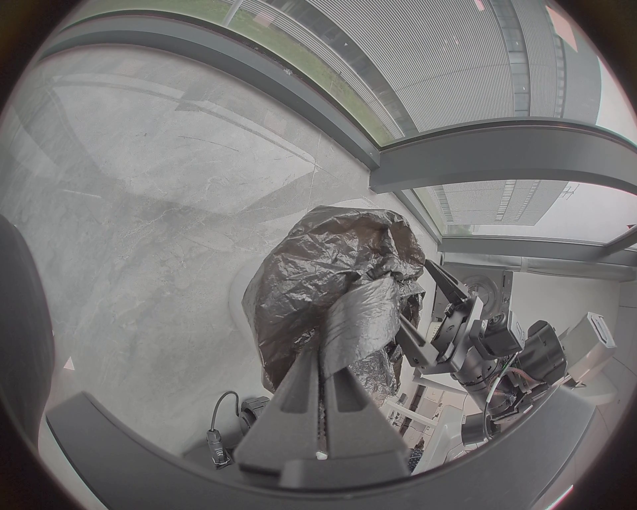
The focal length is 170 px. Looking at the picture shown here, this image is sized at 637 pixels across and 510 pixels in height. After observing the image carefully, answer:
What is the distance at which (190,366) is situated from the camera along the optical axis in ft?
0.823

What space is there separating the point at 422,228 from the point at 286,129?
1.076 meters

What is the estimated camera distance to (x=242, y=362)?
1.054 feet

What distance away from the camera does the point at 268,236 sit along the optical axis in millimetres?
343

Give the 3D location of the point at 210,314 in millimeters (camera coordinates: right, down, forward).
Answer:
(-199, 108, 279)

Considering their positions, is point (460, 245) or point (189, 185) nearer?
point (189, 185)

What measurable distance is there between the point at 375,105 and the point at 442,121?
214 millimetres

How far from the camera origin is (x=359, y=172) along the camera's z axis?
517mm

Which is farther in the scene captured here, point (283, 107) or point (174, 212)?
point (283, 107)

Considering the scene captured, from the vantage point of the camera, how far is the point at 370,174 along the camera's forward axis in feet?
1.796

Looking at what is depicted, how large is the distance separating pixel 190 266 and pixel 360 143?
541 millimetres

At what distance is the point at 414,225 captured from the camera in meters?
0.916

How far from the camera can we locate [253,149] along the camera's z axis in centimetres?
29.8

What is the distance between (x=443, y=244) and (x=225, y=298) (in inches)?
71.90

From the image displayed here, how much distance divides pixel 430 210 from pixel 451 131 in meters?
0.674

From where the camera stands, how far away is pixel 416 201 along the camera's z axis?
2.636 ft

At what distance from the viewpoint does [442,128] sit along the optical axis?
376 millimetres

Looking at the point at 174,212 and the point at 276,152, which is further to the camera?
the point at 276,152

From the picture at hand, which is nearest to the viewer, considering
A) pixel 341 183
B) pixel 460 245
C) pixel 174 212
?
pixel 174 212

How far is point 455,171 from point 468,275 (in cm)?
158.7

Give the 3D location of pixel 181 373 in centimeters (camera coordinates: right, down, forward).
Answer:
(-26.4, 22.6, 23.8)

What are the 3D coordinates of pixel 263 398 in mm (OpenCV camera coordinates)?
(-130, 344, 332)

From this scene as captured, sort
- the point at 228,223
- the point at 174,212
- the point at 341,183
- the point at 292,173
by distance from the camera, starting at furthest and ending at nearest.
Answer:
the point at 341,183 → the point at 292,173 → the point at 228,223 → the point at 174,212
